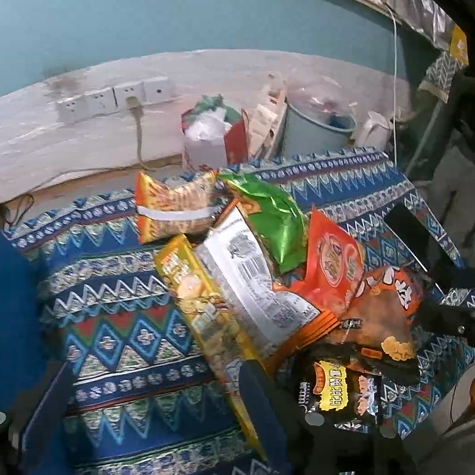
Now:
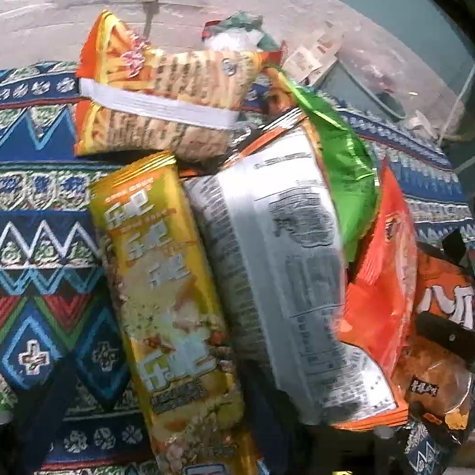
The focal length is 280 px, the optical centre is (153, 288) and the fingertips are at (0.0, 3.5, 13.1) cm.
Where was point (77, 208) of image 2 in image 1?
[150, 269]
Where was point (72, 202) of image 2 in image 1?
[147, 266]
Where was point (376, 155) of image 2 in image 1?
[312, 191]
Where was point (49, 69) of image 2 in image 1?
[109, 197]
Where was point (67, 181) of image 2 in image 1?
[141, 257]
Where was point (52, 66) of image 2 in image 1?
[109, 195]
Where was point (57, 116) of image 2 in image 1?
[123, 224]
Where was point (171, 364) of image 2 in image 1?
[204, 318]
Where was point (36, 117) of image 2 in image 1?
[112, 226]
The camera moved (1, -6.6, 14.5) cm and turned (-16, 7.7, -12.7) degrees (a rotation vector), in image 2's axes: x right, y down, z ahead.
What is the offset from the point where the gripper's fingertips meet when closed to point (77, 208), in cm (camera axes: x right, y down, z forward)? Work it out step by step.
Same point in image 1: (150, 269)
Lens distortion: too large to triangulate
Estimated depth ≈ 13.7 cm
Right of the camera ≈ -4.0 cm
Down from the camera ≈ -4.2 cm
From the fingertips = (right, down, depth) - fingertips = (-4.0, -4.2, 13.7) - (0.0, 3.5, 13.1) = (-4.0, -7.7, 0.6) cm
Would closing now pinch that exact spot? no
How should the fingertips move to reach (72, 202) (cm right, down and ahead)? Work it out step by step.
Same point in image 1: (147, 266)
Lens distortion: small
Without the rotation = (147, 266) rotated by (16, -7.7, 12.7) degrees = (122, 178)
Shift in x = 122 - 72 = 50 px
Pixels from centre = 122 - 153 = -31 px
Depth = (focal length · move right - pixels from centre · move ahead) / shift = (280 · 1 - (-31) · 14.5) / 50 = (280 - (-449.5)) / 50 = 729.5 / 50 = 14.6 cm
Right of the camera ≈ -4.5 cm
Down from the camera ≈ -4.8 cm
From the fingertips = (right, down, depth) - fingertips = (-4.5, -4.8, 14.6) - (0.0, 3.5, 13.1) = (-4.5, -8.3, 1.5) cm
Would closing now pinch that exact spot? no
